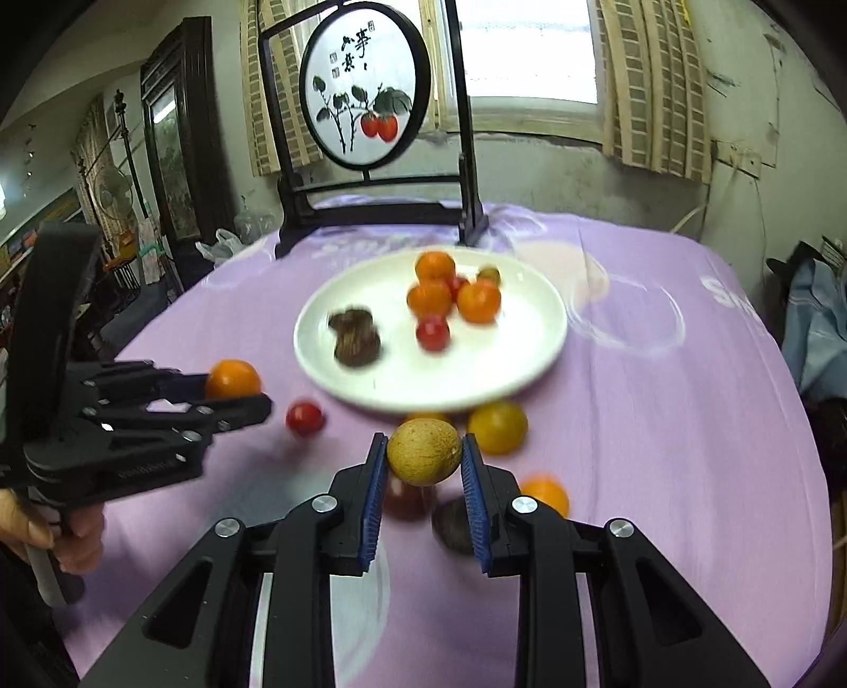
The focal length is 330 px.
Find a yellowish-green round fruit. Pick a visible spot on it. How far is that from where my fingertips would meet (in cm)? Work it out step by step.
Where the fingertips would meet: at (428, 450), depth ≈ 12.9 cm
Yellowish-green round fruit: at (424, 451), depth ≈ 10.6 cm
Ahead = object depth − fingertip depth = 10.6 − 12.9 = -2.3 cm
Right of the fingertips ≈ -0.1 cm
Down from the fingertips ≈ -0.6 cm
Total distance = √(ahead² + right² + down²) = √((-2.3)² + (-0.1)² + (-0.6)²) = 2.4 cm
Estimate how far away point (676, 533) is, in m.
0.14
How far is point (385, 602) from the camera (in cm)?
14.8
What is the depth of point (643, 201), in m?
0.78
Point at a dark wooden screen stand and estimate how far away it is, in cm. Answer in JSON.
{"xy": [366, 90], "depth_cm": 34.8}
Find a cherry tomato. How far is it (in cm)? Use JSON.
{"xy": [306, 417], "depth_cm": 23.4}
